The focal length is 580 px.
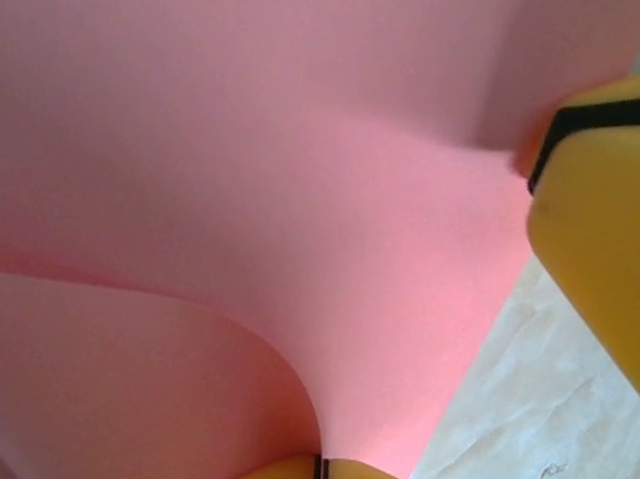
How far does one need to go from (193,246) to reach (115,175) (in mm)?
12

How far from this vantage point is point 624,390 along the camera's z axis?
16.8 cm

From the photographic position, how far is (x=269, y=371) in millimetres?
77

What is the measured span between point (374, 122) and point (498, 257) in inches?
1.67

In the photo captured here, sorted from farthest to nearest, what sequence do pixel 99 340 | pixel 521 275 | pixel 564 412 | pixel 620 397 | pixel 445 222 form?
pixel 620 397 → pixel 564 412 → pixel 521 275 → pixel 445 222 → pixel 99 340

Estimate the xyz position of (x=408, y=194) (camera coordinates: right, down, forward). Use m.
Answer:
(0.012, -0.006, 0.080)

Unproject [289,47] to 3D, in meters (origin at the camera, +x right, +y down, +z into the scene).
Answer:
(-0.003, -0.020, 0.063)

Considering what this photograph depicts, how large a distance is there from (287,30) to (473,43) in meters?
0.03

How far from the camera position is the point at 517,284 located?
0.11 metres

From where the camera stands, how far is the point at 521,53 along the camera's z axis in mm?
86

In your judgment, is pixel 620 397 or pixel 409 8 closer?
pixel 409 8

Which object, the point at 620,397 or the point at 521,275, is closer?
the point at 521,275

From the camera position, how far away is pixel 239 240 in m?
0.07

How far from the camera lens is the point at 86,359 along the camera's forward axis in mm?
62

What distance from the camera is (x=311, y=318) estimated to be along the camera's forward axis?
77 mm

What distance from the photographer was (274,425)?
0.269ft

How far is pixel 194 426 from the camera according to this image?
2.90 inches

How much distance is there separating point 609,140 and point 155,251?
51mm

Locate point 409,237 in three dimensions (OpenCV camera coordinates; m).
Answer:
(0.013, 0.000, 0.083)

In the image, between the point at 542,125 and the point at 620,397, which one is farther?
the point at 620,397

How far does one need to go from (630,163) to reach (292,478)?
0.06 m

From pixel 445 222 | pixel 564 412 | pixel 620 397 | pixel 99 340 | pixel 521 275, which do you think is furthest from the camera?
pixel 620 397
